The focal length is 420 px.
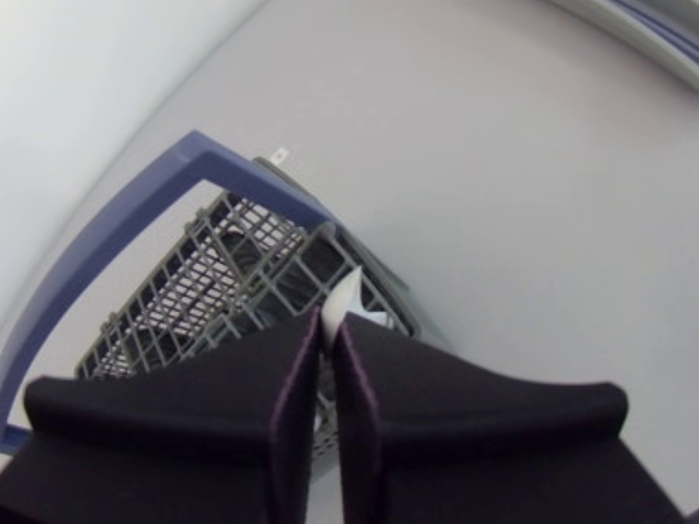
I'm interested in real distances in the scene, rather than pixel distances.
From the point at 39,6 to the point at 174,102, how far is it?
0.248 m

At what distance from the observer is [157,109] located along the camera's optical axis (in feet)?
1.792

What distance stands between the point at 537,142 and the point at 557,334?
0.146m

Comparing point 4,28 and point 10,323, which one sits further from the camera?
point 10,323

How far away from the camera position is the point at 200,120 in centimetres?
48.1

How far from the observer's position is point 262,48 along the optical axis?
47.9 centimetres

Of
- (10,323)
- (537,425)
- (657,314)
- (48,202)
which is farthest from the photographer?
(10,323)

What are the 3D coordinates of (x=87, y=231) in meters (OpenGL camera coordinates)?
(-0.092, 0.009, -0.127)

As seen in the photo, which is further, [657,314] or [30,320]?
[657,314]

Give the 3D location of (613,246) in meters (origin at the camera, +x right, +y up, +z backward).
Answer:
(0.181, 0.006, -0.247)

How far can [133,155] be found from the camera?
52.8cm

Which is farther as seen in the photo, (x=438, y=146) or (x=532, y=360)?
(x=438, y=146)

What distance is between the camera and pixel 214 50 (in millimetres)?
534

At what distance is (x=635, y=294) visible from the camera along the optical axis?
23.1cm

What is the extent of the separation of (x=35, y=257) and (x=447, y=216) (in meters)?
0.662

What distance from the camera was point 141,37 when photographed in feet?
1.518

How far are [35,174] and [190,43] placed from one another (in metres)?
0.310

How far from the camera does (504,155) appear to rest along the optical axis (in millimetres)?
302

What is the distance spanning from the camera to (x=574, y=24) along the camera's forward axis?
0.304 metres

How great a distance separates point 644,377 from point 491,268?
5.30 inches

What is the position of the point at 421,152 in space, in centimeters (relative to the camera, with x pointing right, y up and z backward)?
(6.0, 9.0, -33.4)

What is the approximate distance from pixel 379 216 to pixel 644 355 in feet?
0.743

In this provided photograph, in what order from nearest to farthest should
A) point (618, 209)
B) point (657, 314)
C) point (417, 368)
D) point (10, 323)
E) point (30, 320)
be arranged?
point (417, 368) → point (30, 320) → point (657, 314) → point (618, 209) → point (10, 323)
